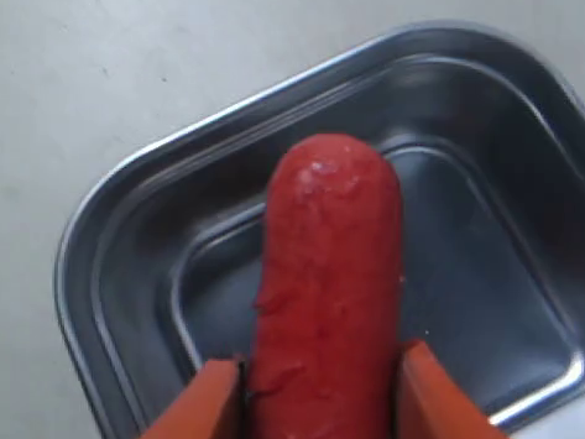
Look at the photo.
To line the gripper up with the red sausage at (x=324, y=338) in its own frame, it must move 20 millimeters up.
